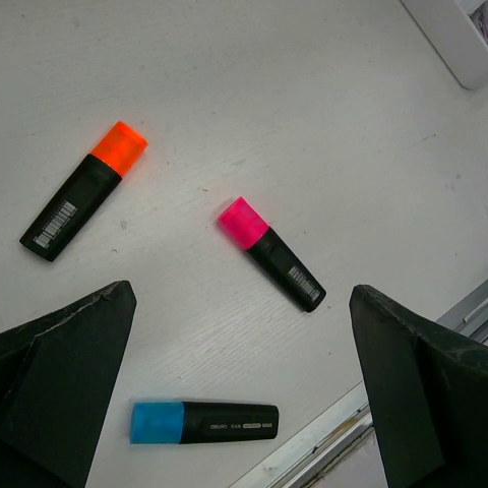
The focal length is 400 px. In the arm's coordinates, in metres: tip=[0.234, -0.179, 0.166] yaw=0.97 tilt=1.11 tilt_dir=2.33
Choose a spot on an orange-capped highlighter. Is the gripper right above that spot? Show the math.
Orange-capped highlighter: at (83, 204)
Spot straight below the gripper: (169, 306)
Error right in the image ≈ -0.061 m
Error up in the image ≈ 0.064 m
Image right, in the arm's axes = (cos(yaw), sin(yaw)) = (cos(0.97), sin(0.97)) = (0.565, 0.825)
Image up, in the arm's axes = (-sin(yaw), cos(yaw)) = (-0.825, 0.565)
Move = error right × image right + error up × image up = -0.061 × (0.565, 0.825) + 0.064 × (-0.825, 0.565) = (-0.087, -0.014) m
Target = tip + move = (0.234, -0.179) + (-0.087, -0.014) = (0.147, -0.193) m
Length of the move = √((-0.087)² + (-0.014)²) = 0.088 m
Lined up (within 0.02 m)? 0.088 ≥ 0.02, so no
